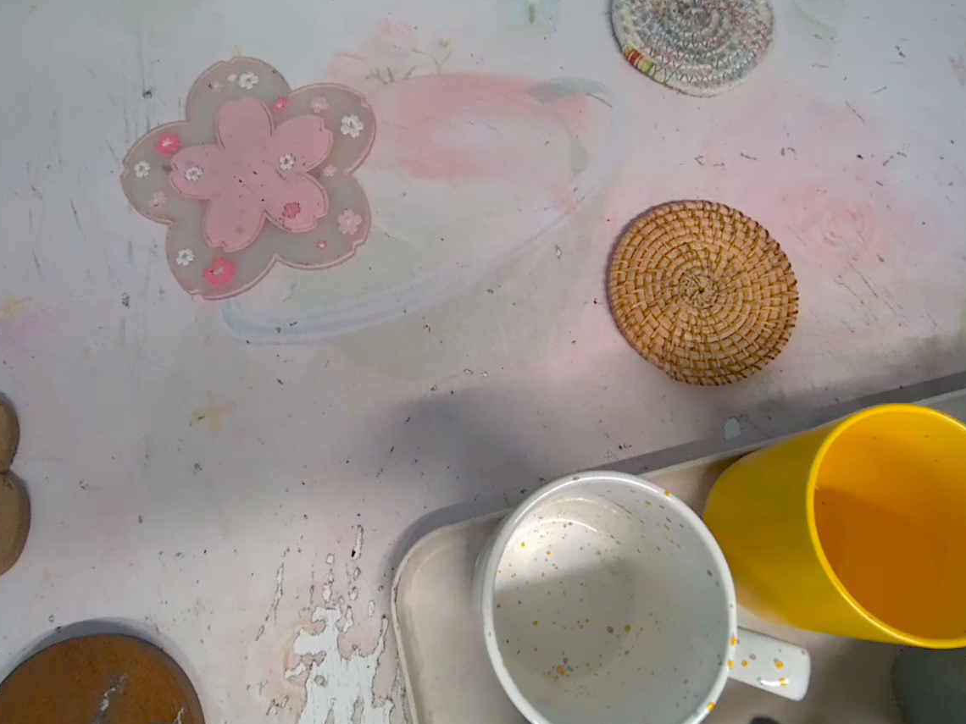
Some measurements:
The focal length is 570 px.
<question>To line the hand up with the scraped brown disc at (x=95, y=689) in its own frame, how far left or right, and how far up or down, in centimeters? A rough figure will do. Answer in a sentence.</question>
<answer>Move the gripper 17 centimetres to the left and 15 centimetres down.</answer>
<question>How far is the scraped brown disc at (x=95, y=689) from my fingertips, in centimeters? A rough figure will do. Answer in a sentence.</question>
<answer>The separation between the fingertips and the scraped brown disc at (x=95, y=689) measures 26 centimetres.</answer>
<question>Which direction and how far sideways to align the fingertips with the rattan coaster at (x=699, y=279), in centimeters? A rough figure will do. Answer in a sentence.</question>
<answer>For the fingers to line up with the rattan coaster at (x=699, y=279), the hand should shift 14 centimetres to the right.</answer>
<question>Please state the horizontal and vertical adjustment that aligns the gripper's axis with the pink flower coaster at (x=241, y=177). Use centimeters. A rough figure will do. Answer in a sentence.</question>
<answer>For the TCP to aim directly at the pink flower coaster at (x=241, y=177), the required in-plane correction is 13 centimetres to the left and 4 centimetres up.</answer>
